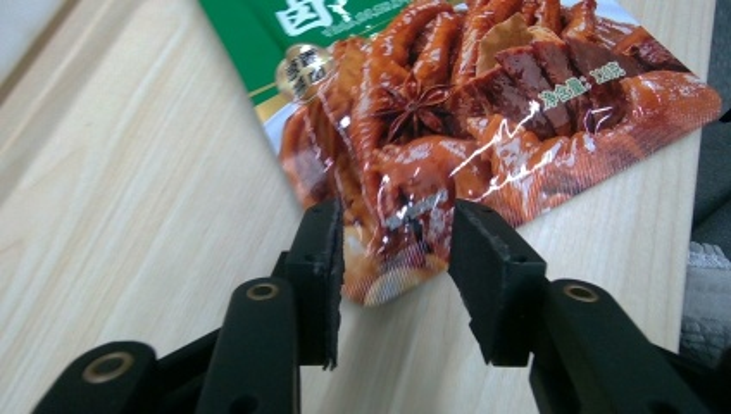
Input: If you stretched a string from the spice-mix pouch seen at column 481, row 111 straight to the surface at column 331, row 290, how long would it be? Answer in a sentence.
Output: The straight-line distance between the spice-mix pouch seen at column 481, row 111 and the surface at column 331, row 290 is 9.8 cm.
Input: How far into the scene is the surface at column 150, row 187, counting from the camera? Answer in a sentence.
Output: The surface at column 150, row 187 has a depth from the camera of 15.0 cm.
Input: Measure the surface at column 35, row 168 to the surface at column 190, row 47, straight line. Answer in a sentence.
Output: The Euclidean distance from the surface at column 35, row 168 to the surface at column 190, row 47 measures 8.2 cm.
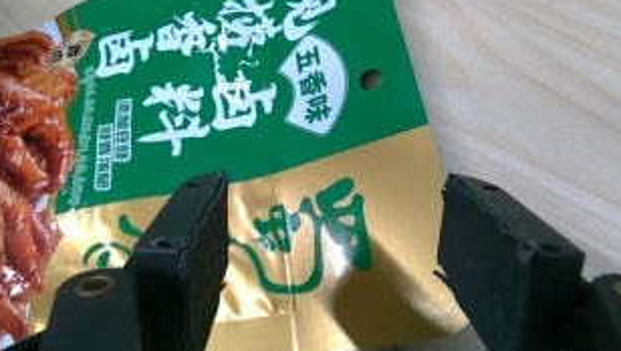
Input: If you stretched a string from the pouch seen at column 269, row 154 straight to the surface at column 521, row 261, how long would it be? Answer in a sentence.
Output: The straight-line distance between the pouch seen at column 269, row 154 and the surface at column 521, row 261 is 9.4 cm.
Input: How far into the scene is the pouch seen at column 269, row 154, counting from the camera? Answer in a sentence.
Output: The pouch seen at column 269, row 154 has a depth from the camera of 14.9 cm.
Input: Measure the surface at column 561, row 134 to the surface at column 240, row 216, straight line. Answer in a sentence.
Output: The Euclidean distance from the surface at column 561, row 134 to the surface at column 240, row 216 measures 10.5 cm.
